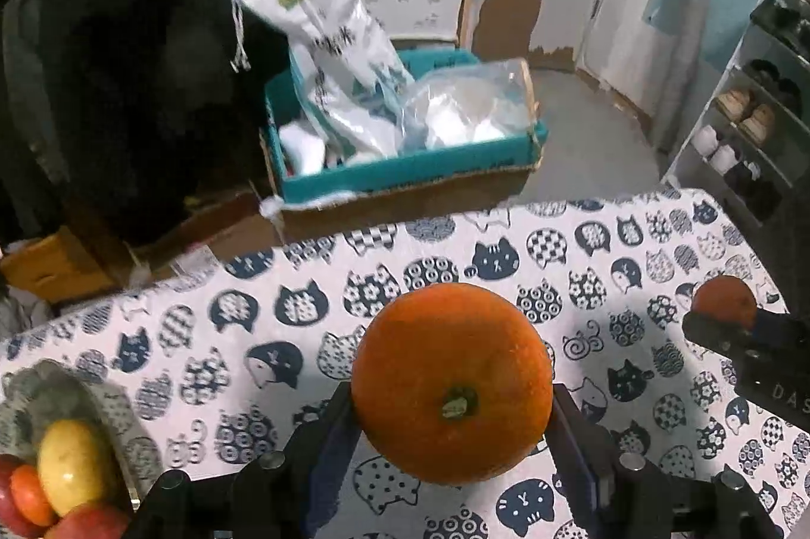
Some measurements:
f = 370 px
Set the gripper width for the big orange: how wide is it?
around 5.6 cm

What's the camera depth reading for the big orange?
around 8.7 cm

